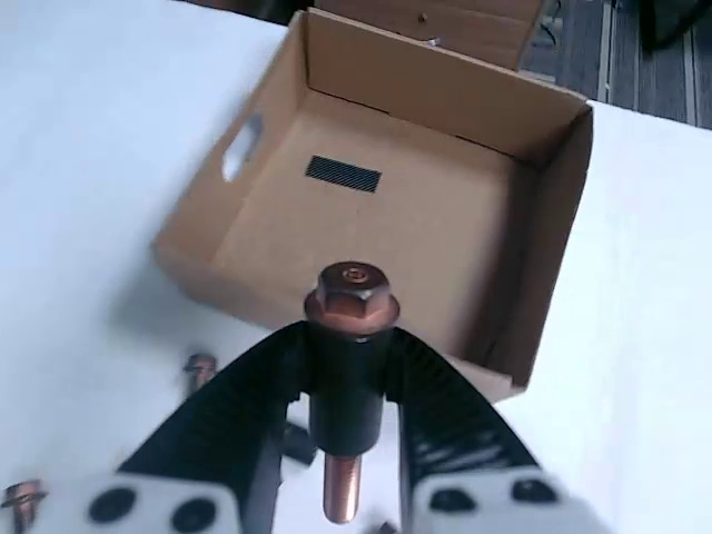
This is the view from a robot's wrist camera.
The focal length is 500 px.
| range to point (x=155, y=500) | 7.4 centimetres |
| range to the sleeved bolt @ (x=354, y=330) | 11.0 centimetres |
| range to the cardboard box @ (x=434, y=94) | 33.0 centimetres |
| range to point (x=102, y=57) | 37.7 centimetres |
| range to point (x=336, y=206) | 32.9 centimetres |
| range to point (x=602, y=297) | 31.3 centimetres |
